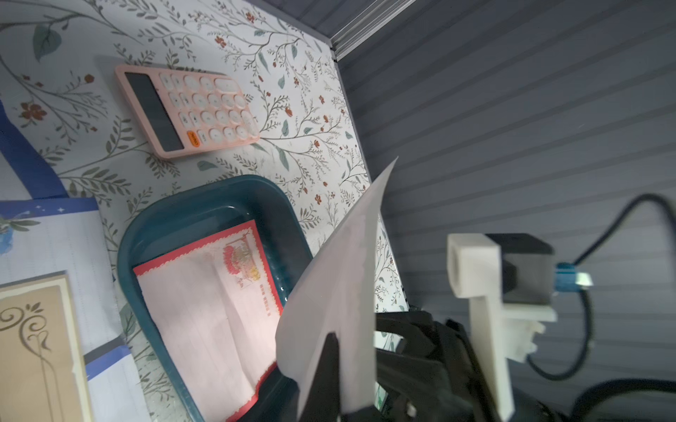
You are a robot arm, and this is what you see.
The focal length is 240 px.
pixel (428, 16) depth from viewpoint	52.1 centimeters
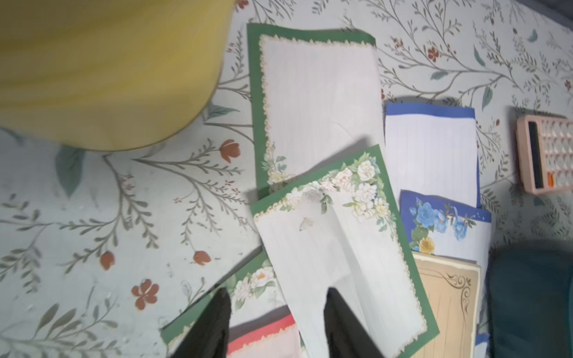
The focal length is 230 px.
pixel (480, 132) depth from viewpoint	27.3 centimeters
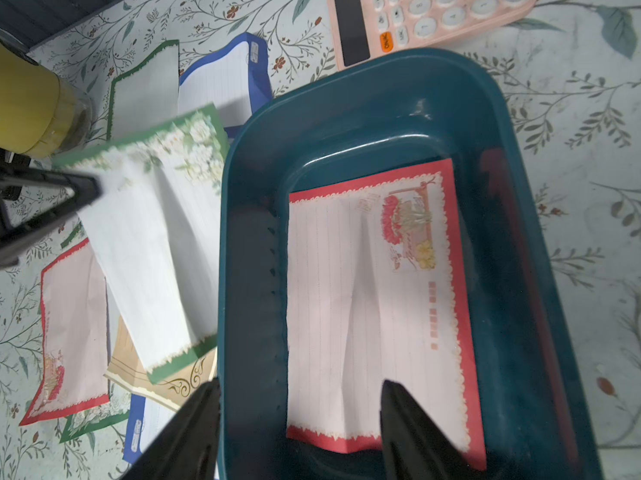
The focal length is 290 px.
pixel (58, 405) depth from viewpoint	29.4 centimeters
